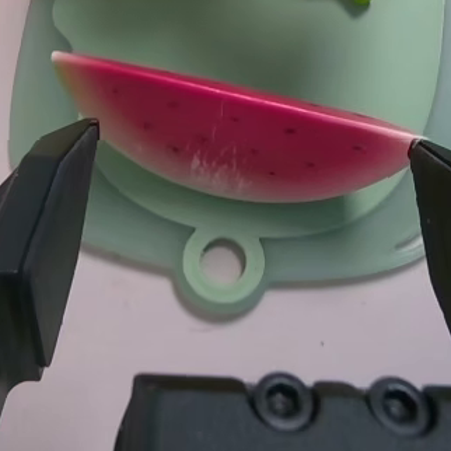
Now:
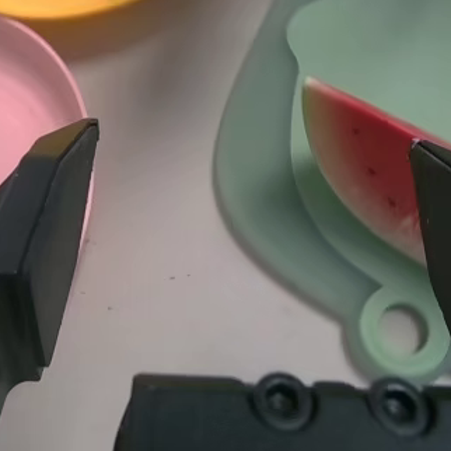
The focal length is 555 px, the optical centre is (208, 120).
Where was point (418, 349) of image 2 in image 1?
[240, 275]
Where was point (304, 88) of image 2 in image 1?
[54, 62]
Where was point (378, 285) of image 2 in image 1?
[192, 229]
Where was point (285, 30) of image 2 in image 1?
[50, 15]
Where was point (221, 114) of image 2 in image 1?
[8, 112]
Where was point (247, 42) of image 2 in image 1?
[17, 35]
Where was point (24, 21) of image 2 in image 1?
out of view
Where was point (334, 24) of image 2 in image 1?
out of view
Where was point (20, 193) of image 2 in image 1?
on the gripper
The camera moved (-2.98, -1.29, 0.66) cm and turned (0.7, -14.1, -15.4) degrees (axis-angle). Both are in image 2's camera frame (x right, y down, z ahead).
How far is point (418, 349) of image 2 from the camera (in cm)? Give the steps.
Match in image 1: (240, 275)
Lens distortion: small
With the camera's turn undone = (240, 275) rotated by (-0.7, 14.1, 15.4) degrees = (334, 310)
Disparity in x = 334 - 418 = -84 px
Pixels from centre = 334 - 208 = 126 px
Depth = (focal length · move right - pixels from centre · move ahead) / disparity = (555 · (-2.98) - 126 · 0.66) / (-84) = (-1653.9 - 83.16) / (-84) = -1737.06 / (-84) = 20.7 cm
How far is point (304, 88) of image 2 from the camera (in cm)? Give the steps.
Match in image 1: (54, 62)
Lens distortion: small
With the camera's turn undone = (54, 62) rotated by (-0.7, 14.1, 15.4) degrees = (212, 51)
Disparity in x = 212 - 304 = -92 px
Pixels from centre = 212 - 208 = 4 px
Depth = (focal length · move right - pixels from centre · move ahead) / disparity = (555 · (-2.98) - 4 · 0.66) / (-92) = (-1653.9 - 2.64) / (-92) = -1656.54 / (-92) = 18.0 cm
